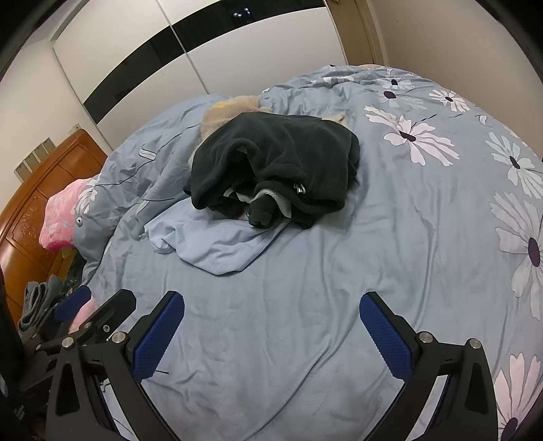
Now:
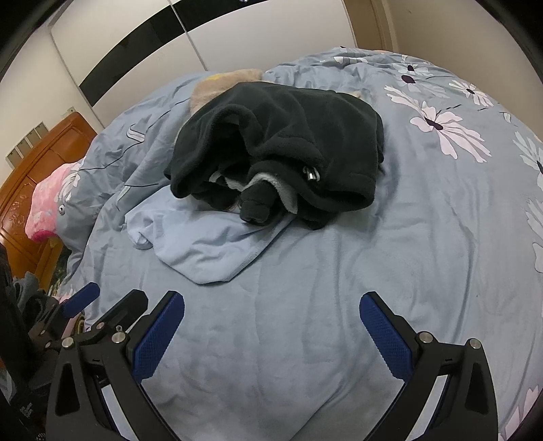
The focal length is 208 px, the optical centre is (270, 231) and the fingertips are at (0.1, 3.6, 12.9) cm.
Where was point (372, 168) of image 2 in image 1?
[342, 181]
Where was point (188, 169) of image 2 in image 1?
[207, 186]
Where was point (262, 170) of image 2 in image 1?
[265, 187]
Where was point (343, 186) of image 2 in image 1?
[322, 196]
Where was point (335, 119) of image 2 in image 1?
[316, 145]
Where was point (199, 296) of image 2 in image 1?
[217, 285]
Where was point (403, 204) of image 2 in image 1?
[370, 206]
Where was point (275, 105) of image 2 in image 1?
[273, 138]
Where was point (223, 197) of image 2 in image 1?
[235, 208]
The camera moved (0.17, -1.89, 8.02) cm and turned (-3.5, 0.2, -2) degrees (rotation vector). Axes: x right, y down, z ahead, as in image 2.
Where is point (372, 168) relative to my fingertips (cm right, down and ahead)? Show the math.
In image 1: (342, 181)
Lens distortion: too large to triangulate
Depth ≈ 16.8 cm
Right of the camera ≈ 9.3 cm
Down from the camera ≈ -5.8 cm
Offset = (right, down, depth) − fingertips = (9.3, -5.8, 16.8) − (0.1, 3.6, 12.9) = (9.2, -9.4, 3.9) cm
Would closing now pinch that exact spot? no
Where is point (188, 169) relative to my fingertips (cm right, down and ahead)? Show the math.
In image 1: (207, 186)
Lens distortion: too large to triangulate
Depth ≈ 24.0 cm
Right of the camera ≈ -10.3 cm
Down from the camera ≈ -7.9 cm
Offset = (right, down, depth) − fingertips = (-10.3, -7.9, 24.0) − (0.1, 3.6, 12.9) = (-10.4, -11.5, 11.1) cm
Would closing now pinch that exact spot? no
